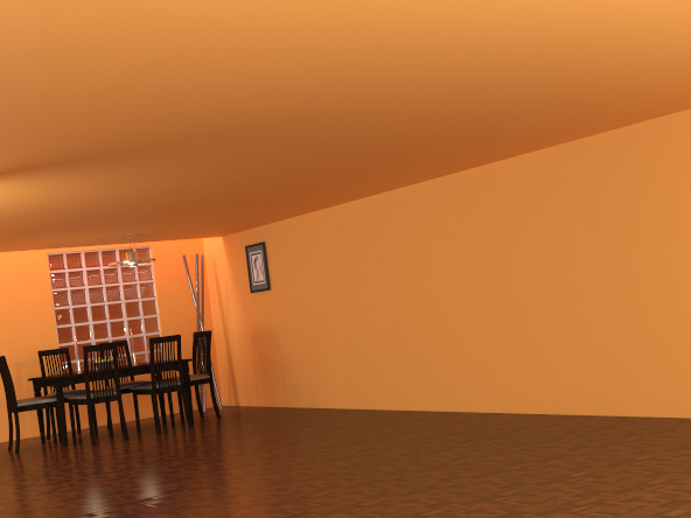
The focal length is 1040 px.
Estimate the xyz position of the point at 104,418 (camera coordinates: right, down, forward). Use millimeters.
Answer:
(-2345, 1549, 9914)

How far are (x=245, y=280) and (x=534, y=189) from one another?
3.96 metres

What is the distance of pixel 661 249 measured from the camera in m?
6.03

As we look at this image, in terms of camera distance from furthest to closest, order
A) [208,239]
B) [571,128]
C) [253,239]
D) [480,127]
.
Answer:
[208,239], [253,239], [571,128], [480,127]

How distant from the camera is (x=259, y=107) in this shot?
4289 mm

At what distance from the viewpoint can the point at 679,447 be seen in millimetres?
4997

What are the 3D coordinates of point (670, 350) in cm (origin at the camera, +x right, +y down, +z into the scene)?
(186, 53, 602)

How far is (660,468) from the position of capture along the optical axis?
14.8 feet

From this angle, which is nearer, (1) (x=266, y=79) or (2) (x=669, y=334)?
(1) (x=266, y=79)

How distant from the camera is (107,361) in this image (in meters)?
8.70

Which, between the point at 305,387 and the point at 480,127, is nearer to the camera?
the point at 480,127

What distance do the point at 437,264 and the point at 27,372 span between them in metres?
4.23

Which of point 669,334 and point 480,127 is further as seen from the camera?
point 669,334

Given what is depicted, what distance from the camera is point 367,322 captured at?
332 inches

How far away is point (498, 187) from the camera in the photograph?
708 centimetres

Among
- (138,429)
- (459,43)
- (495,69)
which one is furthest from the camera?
(138,429)

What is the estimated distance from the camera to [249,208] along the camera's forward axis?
8050 mm

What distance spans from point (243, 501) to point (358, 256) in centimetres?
385

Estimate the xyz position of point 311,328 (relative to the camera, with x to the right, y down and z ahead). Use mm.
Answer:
(-306, 616, 9146)

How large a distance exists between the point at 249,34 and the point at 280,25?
4.5 inches

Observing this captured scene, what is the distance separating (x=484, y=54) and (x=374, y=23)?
741 millimetres

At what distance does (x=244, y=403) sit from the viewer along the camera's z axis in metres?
10.3

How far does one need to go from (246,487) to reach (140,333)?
5.24 m
